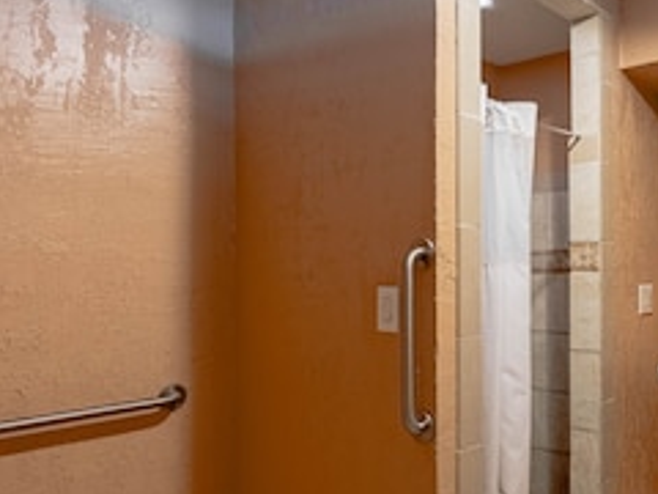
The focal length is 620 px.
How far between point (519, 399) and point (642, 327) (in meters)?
0.77

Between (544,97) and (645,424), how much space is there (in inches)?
65.8

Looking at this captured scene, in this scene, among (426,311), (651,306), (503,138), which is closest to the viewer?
(426,311)

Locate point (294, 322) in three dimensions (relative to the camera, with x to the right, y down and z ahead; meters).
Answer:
(-0.06, 0.24, 2.01)

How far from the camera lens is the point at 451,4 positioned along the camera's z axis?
5.30 ft

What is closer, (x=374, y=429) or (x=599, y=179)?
(x=374, y=429)

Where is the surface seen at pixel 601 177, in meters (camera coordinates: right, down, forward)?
(1.00, -0.26, 2.08)

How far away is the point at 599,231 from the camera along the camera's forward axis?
206 cm

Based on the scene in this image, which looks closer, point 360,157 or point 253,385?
point 360,157

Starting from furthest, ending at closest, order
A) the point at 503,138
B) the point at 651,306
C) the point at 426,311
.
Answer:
the point at 651,306 > the point at 503,138 > the point at 426,311

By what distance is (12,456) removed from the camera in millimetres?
1938

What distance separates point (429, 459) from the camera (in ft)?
4.99

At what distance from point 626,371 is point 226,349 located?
57.1 inches

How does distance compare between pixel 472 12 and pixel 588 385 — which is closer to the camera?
pixel 472 12

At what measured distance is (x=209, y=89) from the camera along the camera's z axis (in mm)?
2302

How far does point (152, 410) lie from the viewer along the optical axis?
2.12 m

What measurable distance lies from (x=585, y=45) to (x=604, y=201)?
590mm

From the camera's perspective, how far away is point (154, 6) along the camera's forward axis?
2217 millimetres

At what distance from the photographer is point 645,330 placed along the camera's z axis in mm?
2232

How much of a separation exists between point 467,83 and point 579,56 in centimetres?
86

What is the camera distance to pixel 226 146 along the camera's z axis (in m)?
2.32

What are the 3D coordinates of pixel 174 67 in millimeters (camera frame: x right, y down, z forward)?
(-411, -548, 2242)

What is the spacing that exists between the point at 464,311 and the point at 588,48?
1229 mm
